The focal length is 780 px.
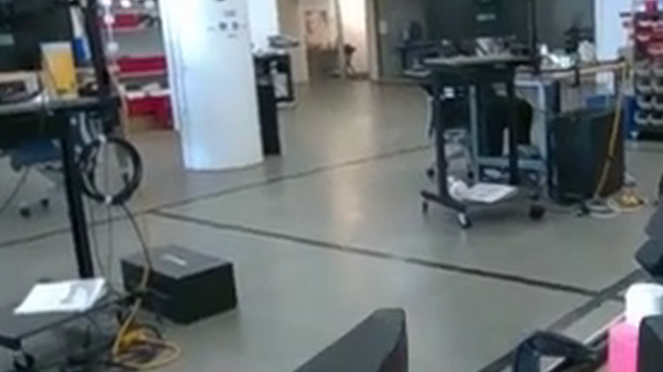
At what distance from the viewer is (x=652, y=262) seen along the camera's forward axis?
1.660ft

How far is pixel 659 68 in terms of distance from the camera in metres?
4.71

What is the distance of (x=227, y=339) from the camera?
2.94 metres

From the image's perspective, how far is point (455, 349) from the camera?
2.52 m

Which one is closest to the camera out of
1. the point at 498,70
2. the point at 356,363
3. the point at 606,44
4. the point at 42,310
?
the point at 356,363

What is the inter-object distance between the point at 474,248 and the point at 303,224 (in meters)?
1.09

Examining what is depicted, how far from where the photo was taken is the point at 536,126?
4.29 meters

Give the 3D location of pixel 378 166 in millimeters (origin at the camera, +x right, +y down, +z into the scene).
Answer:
(318, -123, 5044)

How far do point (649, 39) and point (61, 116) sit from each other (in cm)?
354.2

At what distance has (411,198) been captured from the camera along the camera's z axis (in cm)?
427.1

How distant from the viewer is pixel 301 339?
2814 mm

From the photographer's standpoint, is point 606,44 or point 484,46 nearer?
point 484,46

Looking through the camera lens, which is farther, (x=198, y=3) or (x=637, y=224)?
(x=198, y=3)

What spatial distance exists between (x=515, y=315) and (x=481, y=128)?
5.994 feet

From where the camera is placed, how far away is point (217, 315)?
3164mm

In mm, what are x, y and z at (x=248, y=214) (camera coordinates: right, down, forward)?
(-439, 162, 4447)

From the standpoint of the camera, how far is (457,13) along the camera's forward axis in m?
4.15

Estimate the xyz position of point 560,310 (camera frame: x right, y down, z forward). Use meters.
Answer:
(0.805, 0.438, 2.634)

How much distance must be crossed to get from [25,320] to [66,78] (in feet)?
3.08

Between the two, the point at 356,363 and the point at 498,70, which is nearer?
the point at 356,363

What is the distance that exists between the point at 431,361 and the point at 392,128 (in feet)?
11.99

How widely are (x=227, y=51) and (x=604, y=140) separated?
2.55 metres

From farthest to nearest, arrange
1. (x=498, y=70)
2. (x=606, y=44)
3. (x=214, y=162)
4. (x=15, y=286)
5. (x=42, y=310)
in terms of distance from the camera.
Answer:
(x=214, y=162) → (x=606, y=44) → (x=498, y=70) → (x=15, y=286) → (x=42, y=310)
